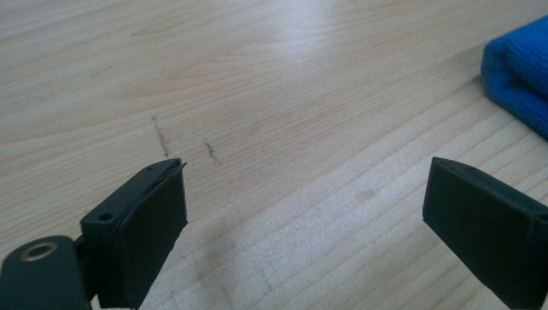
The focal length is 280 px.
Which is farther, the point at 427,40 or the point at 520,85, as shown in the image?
the point at 427,40

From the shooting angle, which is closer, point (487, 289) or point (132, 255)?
point (132, 255)

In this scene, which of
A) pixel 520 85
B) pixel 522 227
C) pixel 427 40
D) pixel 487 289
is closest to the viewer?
pixel 522 227

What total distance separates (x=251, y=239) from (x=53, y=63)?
177 millimetres

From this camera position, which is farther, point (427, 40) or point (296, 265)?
point (427, 40)

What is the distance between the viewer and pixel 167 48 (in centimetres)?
18.8

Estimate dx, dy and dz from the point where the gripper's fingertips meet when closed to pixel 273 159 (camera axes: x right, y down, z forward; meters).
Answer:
(-0.010, -0.005, 0.028)

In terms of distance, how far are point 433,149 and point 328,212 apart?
66 millimetres

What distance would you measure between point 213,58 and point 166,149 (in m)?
0.071

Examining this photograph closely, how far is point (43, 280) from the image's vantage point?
0.161 ft

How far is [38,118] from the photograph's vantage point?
0.159 meters

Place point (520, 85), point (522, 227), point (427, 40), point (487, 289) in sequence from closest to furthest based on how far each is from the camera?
point (522, 227), point (487, 289), point (520, 85), point (427, 40)

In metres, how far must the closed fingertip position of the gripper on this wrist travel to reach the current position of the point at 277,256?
0.036

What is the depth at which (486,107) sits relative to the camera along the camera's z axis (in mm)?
156

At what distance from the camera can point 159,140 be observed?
0.491 ft

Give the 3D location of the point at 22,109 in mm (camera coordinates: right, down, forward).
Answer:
(-148, -27, 163)

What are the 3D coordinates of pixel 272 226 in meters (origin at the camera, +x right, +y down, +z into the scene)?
(-0.001, 0.032, 0.124)

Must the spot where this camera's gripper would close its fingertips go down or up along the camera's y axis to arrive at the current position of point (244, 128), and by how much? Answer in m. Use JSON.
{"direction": "up", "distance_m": 0.022}

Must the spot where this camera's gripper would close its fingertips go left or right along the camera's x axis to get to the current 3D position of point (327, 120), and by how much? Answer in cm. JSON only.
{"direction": "right", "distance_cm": 1.9}

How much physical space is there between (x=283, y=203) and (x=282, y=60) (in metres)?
0.097

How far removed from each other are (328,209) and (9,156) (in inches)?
6.56

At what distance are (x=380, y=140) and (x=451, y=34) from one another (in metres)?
0.107

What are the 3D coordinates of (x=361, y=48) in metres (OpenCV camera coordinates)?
(0.057, -0.070, 0.183)

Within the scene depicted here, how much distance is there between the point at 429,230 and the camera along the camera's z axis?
0.122 metres

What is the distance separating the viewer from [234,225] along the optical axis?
0.125 m

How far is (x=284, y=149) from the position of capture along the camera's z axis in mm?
145

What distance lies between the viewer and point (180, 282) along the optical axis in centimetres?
11.3
